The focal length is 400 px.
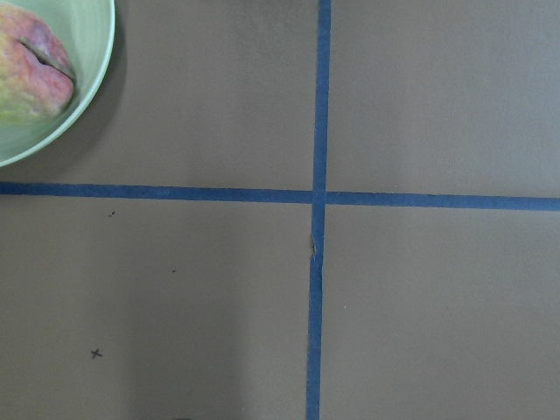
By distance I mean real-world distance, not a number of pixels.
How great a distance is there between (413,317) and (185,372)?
0.180m

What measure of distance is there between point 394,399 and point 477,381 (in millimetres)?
66

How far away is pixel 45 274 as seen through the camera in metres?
0.311

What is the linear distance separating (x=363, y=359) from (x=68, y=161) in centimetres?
27.5

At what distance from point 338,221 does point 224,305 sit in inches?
4.31

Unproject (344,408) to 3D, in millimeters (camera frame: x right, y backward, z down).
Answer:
(48, -310, 153)

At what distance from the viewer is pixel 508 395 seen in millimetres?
312

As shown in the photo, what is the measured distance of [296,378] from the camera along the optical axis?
31.0cm

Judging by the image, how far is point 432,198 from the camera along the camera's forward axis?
1.039 ft

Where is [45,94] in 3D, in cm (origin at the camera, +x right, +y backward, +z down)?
(-15.6, -26.7, -7.5)

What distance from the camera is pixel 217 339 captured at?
1.020 feet

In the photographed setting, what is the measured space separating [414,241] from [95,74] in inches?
10.53

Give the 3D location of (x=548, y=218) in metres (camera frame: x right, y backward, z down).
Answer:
(0.210, -0.317, 0.008)

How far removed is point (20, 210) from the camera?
0.312 m

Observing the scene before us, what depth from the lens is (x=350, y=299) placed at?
313 mm

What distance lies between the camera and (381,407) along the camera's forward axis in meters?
0.310

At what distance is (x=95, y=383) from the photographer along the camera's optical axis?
12.15 inches

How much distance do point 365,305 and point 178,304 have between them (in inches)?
5.69
